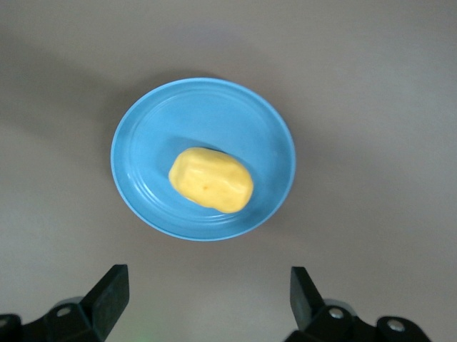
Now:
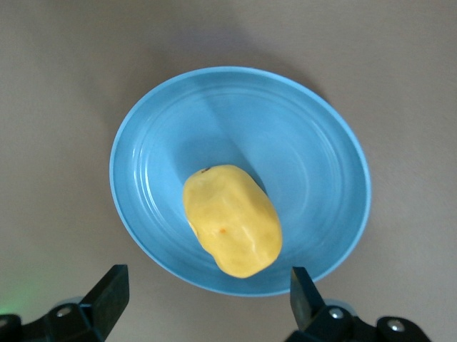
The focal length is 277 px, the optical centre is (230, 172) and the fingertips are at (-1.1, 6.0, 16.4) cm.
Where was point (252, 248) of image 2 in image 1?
[229, 186]
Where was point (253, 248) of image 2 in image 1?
[229, 185]
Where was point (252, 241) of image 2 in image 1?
[226, 182]
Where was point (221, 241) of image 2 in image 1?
[209, 194]
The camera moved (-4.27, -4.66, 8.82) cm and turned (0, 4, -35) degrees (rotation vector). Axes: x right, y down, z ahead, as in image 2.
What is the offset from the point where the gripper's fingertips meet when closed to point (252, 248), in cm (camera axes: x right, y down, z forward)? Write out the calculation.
In image 1: (229, 186)
Lens distortion: small
With the camera's turn undone = (229, 186) rotated by (0, -4, 35) degrees = (203, 177)
Parallax in y = 177 − 248 = -71 px
Pixels from centre = 177 − 172 = 5 px
Depth = (focal length × move down − pixels from centre × move ahead) / parallax = (277 × (-4.66) − 5 × 8.82) / (-71) = (-1290.82 − 44.1) / (-71) = -1334.92 / (-71) = 18.8 cm
Right of the camera = (x − centre x) × depth / focal length = (252 − 230) × 18.8 / 277 = 1.5 cm
Down from the camera = (y − centre y) × depth / focal length = (248 − 172) × 18.8 / 277 = 5.2 cm
From the fingertips = (right, down, depth) − fingertips = (1.5, 5.2, 18.8) − (-1.1, 6.0, 16.4) = (2.6, -0.8, 2.4) cm
Would closing now pinch that exact spot? no
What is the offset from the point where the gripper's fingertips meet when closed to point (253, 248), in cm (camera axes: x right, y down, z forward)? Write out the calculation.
In image 1: (229, 185)
Lens distortion: small
With the camera's turn undone = (229, 185) rotated by (0, -4, 35) degrees = (203, 176)
Parallax in y = 176 − 248 = -72 px
Pixels from centre = 176 − 172 = 4 px
Depth = (focal length × move down − pixels from centre × move ahead) / parallax = (277 × (-4.66) − 4 × 8.82) / (-72) = (-1290.82 − 35.28) / (-72) = -1326.1 / (-72) = 18.4 cm
Right of the camera = (x − centre x) × depth / focal length = (253 − 230) × 18.4 / 277 = 1.5 cm
Down from the camera = (y − centre y) × depth / focal length = (248 − 172) × 18.4 / 277 = 5.0 cm
From the fingertips = (right, down, depth) − fingertips = (1.5, 5.0, 18.4) − (-1.1, 6.0, 16.4) = (2.6, -1.0, 2.0) cm
Would closing now pinch that exact spot? no
